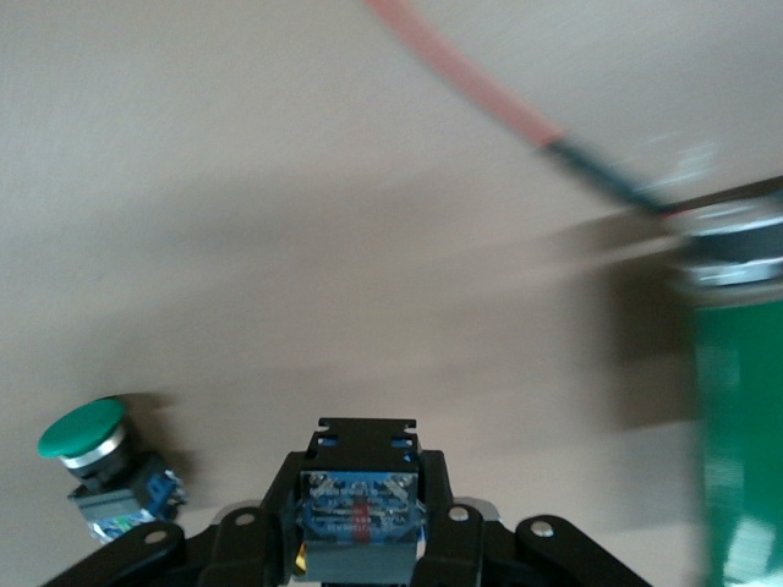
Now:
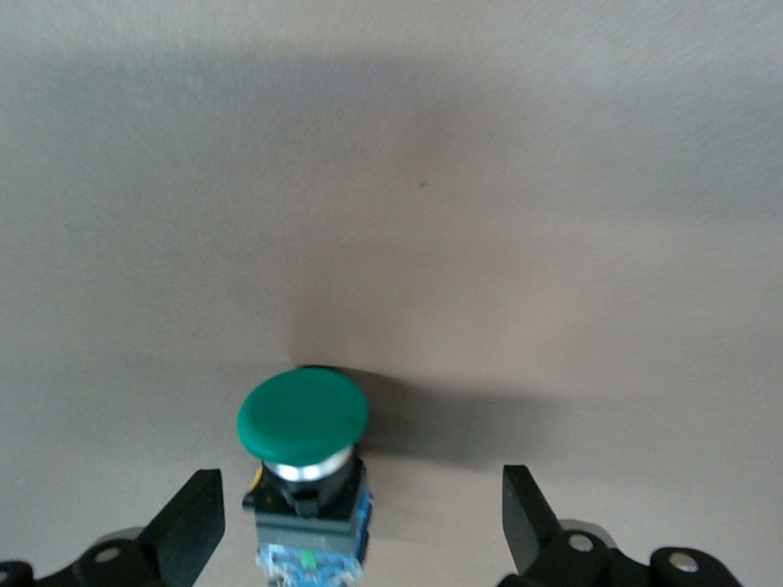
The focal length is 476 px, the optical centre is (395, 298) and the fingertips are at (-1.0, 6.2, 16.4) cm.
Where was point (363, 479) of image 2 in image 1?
[150, 463]
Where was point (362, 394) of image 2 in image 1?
[118, 407]
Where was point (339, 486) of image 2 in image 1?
[119, 468]
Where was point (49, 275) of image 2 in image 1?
out of view
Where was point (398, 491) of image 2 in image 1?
[200, 470]
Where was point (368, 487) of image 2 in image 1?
[164, 469]
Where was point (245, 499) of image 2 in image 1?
[70, 494]
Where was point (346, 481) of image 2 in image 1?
[126, 464]
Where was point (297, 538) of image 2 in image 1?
[105, 510]
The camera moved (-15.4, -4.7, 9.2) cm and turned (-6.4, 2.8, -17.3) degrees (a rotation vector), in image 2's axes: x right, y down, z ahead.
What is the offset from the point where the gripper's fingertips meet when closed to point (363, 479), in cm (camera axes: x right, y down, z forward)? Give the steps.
Same point in image 1: (150, 463)
Lens distortion: small
With the camera's turn undone = (150, 463) rotated by (6.4, -2.8, 17.3) degrees = (96, 327)
Shift in x = 96 - 363 = -267 px
Pixels from centre = 96 - 395 = -299 px
Depth = (focal length * move right - pixels from centre * move ahead) / shift = (476 * (-15.4) - (-299) * 9.2) / (-267) = (-7330.4 - (-2750.8)) / (-267) = -4579.6 / (-267) = 17.2 cm
Right of the camera = (x - centre x) * depth / focal length = (363 - 395) * 17.2 / 476 = -1.2 cm
Down from the camera = (y - centre y) * depth / focal length = (479 - 298) * 17.2 / 476 = 6.5 cm
Offset = (right, down, depth) - fingertips = (-1.2, 6.5, 17.2) - (-1.0, 6.2, 16.4) = (-0.2, 0.3, 0.8) cm
Would the fingertips close on that exact spot? maybe
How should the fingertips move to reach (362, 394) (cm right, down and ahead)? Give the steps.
Same point in image 1: (118, 407)
Lens distortion: small
With the camera's turn undone = (118, 407) rotated by (6.4, -2.8, 17.3) degrees = (76, 264)
Shift in x = 76 - 362 = -286 px
Pixels from centre = 76 - 395 = -319 px
Depth = (focal length * move right - pixels from centre * move ahead) / shift = (476 * (-15.4) - (-319) * 9.2) / (-286) = (-7330.4 - (-2934.8)) / (-286) = -4395.6 / (-286) = 15.4 cm
Right of the camera = (x - centre x) * depth / focal length = (362 - 395) * 15.4 / 476 = -1.1 cm
Down from the camera = (y - centre y) * depth / focal length = (394 - 298) * 15.4 / 476 = 3.1 cm
Offset = (right, down, depth) - fingertips = (-1.1, 3.1, 15.4) - (-1.0, 6.2, 16.4) = (-0.1, -3.1, -1.0) cm
Would the fingertips close on that exact spot? no
